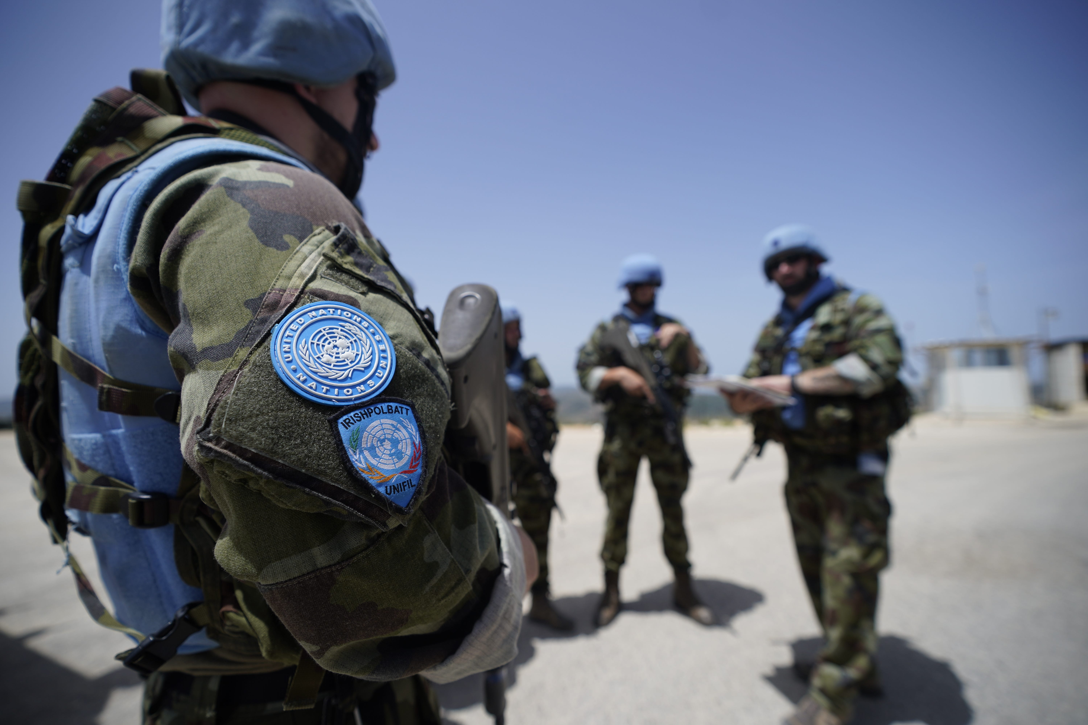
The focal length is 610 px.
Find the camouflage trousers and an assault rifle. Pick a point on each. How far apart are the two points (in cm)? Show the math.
Camouflage trousers: at (622, 487), depth ≈ 290.2 cm
Assault rifle: at (651, 376), depth ≈ 281.7 cm
Offset in the image plane ≈ 54.0 cm
Depth offset = 290.2 − 281.7 = 8.5 cm
Straight-line distance = √(offset in the image plane² + depth offset²) = √(54.0² + 8.5²) = 54.7 cm
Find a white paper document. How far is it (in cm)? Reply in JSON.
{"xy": [738, 387], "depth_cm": 222.9}
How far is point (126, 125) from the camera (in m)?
0.896
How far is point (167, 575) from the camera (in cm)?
88.7
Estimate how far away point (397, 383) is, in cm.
67.9
